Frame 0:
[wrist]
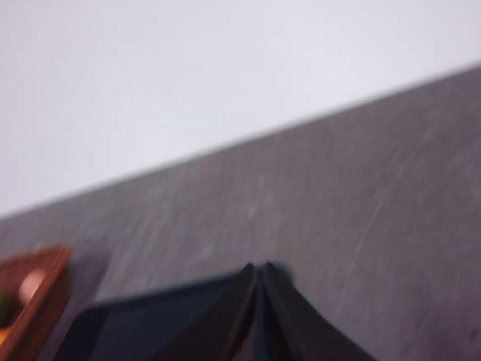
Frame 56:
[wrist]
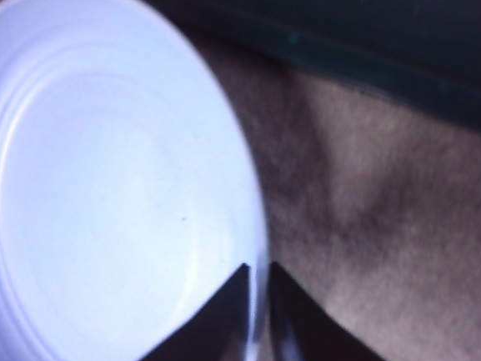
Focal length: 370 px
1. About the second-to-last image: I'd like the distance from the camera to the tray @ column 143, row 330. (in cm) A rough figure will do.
40 centimetres from the camera.
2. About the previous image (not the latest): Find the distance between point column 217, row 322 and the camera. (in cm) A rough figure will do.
The camera is 8 centimetres from point column 217, row 322.
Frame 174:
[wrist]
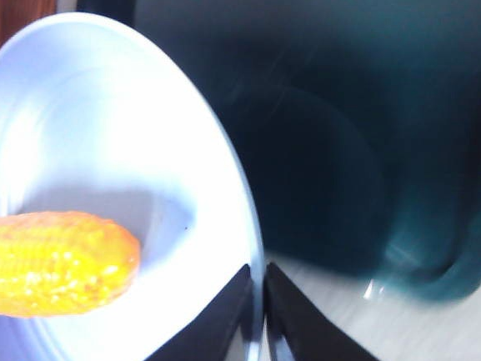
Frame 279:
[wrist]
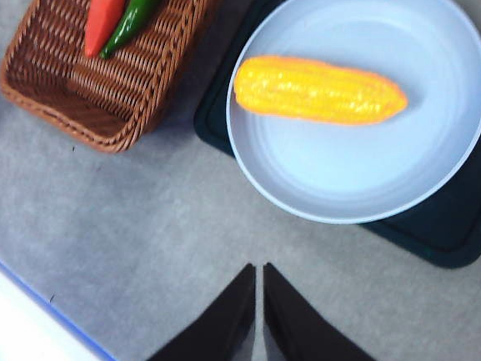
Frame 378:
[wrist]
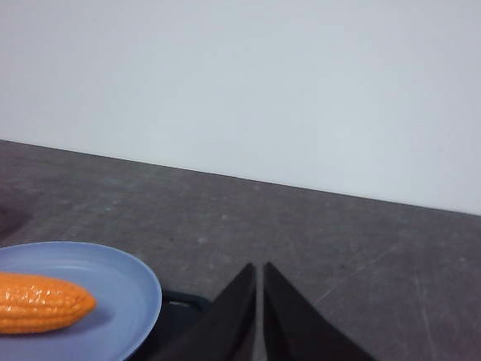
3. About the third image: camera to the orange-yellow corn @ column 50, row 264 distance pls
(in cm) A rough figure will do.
It's 15 centimetres away.
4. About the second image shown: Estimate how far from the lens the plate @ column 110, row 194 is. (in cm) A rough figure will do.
Somewhere near 16 centimetres.
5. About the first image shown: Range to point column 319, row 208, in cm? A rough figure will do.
Looks like 47 centimetres.
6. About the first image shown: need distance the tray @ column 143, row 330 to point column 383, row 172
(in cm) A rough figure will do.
That's roughly 35 centimetres.
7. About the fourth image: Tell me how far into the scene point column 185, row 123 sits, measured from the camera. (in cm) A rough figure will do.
I'd say 37 centimetres.
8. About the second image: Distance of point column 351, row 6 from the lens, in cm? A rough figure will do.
12 centimetres from the camera.
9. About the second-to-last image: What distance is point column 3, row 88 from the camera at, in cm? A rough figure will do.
Depth: 38 centimetres.
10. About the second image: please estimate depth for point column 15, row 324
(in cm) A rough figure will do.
I'd estimate 19 centimetres.
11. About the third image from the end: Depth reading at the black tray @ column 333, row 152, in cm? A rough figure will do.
That's 18 centimetres.
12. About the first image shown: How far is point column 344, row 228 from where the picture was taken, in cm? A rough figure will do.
Roughly 43 centimetres from the viewpoint.
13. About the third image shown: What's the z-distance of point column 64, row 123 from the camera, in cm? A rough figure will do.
It's about 19 centimetres away.
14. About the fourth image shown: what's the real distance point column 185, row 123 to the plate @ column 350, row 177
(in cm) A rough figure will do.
It's about 17 centimetres.
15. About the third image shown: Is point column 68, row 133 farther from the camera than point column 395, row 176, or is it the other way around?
Farther: point column 68, row 133
